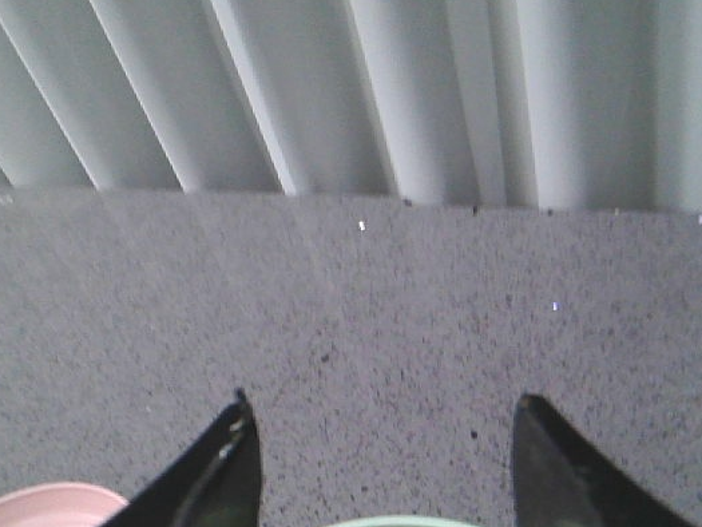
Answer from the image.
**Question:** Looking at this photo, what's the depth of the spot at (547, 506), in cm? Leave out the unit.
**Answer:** 8.5

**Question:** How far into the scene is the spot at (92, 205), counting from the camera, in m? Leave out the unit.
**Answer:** 0.785

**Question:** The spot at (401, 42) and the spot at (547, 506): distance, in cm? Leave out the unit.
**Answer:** 46.7

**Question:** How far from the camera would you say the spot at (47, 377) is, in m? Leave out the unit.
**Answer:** 0.535

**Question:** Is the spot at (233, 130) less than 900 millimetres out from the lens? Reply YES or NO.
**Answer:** YES

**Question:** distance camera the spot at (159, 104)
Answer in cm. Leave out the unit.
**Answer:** 67.3

